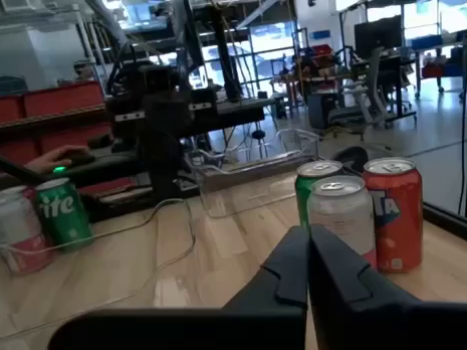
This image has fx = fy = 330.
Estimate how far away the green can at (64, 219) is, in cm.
58.0
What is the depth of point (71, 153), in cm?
105.2
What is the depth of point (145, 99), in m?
0.535
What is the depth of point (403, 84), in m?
4.164
